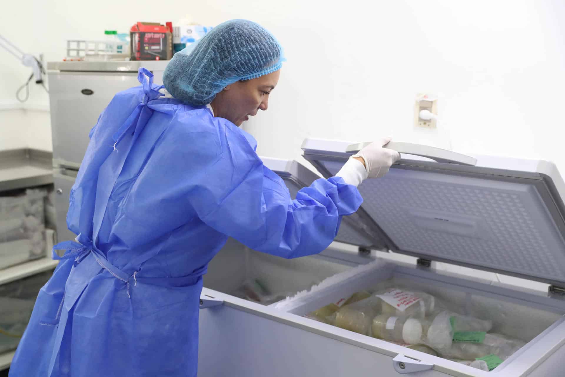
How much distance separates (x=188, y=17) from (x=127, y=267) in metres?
1.95

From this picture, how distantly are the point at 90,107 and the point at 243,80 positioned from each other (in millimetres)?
1447

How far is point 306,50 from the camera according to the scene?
242 cm

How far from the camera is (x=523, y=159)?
3.59ft

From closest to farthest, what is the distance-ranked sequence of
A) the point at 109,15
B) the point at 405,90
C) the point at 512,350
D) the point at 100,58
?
the point at 512,350, the point at 405,90, the point at 100,58, the point at 109,15

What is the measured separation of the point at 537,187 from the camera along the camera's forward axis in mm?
1124

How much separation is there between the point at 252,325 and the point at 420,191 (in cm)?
53

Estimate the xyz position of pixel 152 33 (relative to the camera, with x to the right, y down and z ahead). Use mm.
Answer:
(-564, -671, 2371)

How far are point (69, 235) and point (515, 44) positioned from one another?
2.10 metres

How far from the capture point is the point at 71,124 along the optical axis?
8.24ft

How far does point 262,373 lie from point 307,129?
4.56 ft

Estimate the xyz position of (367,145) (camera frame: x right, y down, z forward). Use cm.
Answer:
(20, -10, 127)

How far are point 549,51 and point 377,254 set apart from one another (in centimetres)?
92

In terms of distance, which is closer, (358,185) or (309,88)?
(358,185)

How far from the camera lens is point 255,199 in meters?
1.04

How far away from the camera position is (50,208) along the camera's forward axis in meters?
3.02

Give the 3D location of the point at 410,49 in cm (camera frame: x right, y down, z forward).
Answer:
(49, -53, 209)

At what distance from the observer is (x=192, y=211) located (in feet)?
3.63

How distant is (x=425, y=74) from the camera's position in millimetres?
2064

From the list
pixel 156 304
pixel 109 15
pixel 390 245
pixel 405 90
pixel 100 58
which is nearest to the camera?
pixel 156 304

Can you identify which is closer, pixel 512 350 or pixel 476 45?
pixel 512 350

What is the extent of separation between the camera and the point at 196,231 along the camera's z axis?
3.79 ft

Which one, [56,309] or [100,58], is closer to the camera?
[56,309]
